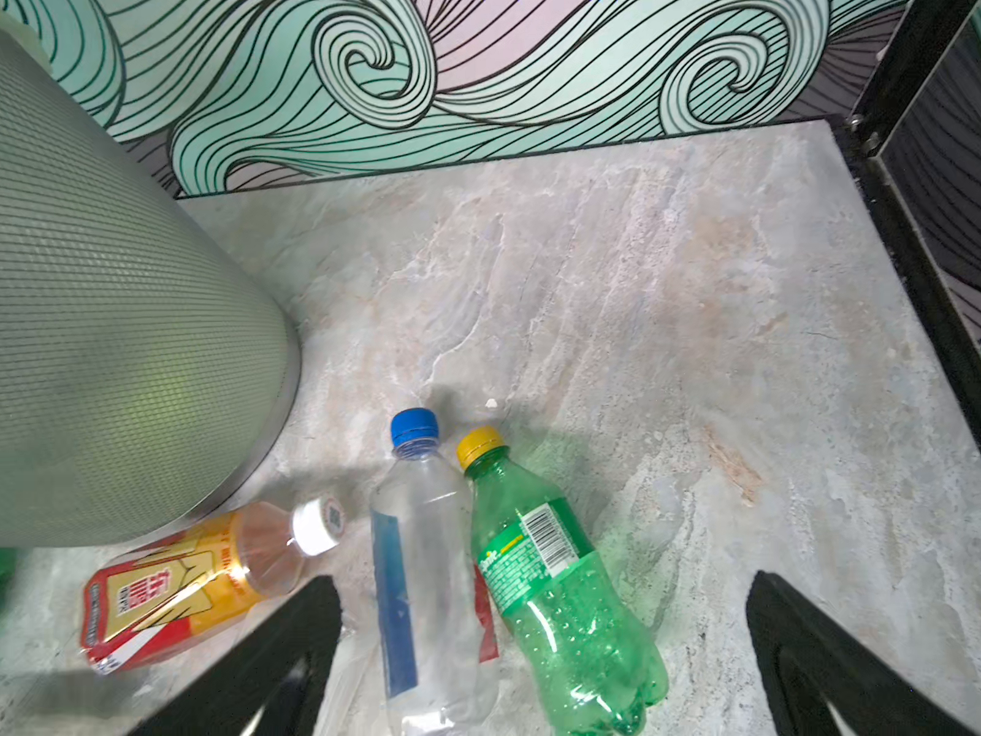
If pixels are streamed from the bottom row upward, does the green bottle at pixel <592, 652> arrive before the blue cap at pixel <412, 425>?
yes
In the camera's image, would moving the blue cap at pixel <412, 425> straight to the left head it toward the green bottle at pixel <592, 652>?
no
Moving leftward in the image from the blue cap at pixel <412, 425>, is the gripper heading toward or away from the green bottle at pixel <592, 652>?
away from
